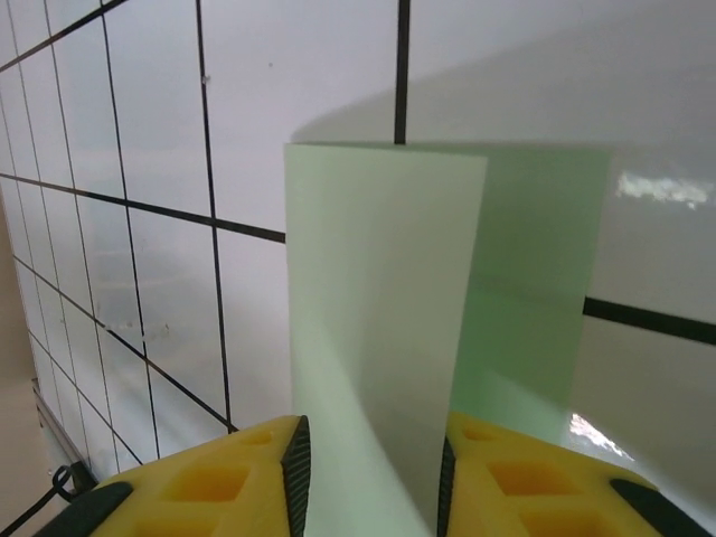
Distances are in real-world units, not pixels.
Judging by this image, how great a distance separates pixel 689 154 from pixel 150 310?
0.262m

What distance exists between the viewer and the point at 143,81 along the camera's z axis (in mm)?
211

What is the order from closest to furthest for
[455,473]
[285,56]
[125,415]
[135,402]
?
[455,473]
[285,56]
[135,402]
[125,415]

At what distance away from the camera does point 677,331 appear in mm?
80

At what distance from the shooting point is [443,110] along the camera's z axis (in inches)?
4.12

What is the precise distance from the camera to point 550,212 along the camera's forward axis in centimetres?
9.2

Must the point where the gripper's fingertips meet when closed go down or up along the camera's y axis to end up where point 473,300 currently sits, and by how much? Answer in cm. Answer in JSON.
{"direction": "up", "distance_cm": 2.8}

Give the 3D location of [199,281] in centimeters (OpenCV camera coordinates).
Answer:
(-7.5, 0.4, 20.9)

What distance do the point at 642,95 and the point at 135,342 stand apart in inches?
11.77

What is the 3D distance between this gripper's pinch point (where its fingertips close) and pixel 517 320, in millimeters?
43

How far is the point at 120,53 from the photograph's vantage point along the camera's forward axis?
0.730 ft

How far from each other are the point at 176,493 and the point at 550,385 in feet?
0.258

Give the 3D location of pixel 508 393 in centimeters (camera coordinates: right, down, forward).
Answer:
(3.7, 2.9, 10.7)

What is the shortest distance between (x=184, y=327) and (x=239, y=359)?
53mm

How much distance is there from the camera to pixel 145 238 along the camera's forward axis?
24.4 centimetres

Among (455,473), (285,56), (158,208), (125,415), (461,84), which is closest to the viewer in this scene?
(455,473)

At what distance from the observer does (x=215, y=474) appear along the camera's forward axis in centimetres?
7.0

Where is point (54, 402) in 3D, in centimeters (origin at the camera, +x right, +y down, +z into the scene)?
(-38.0, 16.2, 54.8)

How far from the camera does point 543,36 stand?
0.284 ft

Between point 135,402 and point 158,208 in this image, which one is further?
point 135,402

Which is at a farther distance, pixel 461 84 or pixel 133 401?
pixel 133 401

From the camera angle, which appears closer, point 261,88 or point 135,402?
point 261,88

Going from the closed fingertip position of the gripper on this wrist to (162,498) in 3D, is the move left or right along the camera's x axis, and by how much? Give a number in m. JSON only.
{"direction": "left", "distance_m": 0.029}

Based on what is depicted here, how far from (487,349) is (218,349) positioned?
0.461ft

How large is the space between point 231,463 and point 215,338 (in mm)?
147

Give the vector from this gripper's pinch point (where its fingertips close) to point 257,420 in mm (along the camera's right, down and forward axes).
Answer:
(-46, 31, 102)

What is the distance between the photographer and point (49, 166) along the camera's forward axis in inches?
13.96
